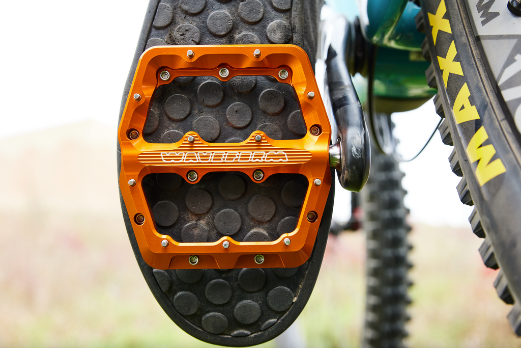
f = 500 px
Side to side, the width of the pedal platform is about 108 mm.
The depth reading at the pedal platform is 257 mm.
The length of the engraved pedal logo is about 64 mm.
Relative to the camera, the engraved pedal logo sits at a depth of 257 mm.
